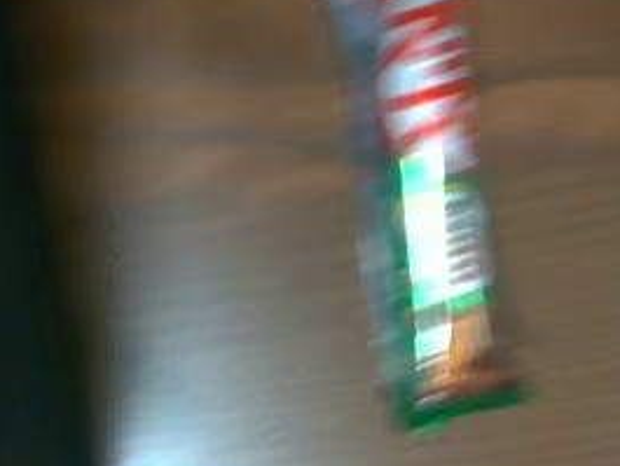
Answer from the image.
- How do the spot at x=15, y=204 and the spot at x=546, y=55 compare, which is closer to the camera? Return JSON.
- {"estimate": "spot at x=15, y=204"}
- camera to the spot at x=305, y=268 distance pls
Measure in m. Return JSON.
- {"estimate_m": 0.199}
- what is distance of the spot at x=508, y=29 to the camera
Measure in m. Return JSON.
- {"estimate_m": 0.190}
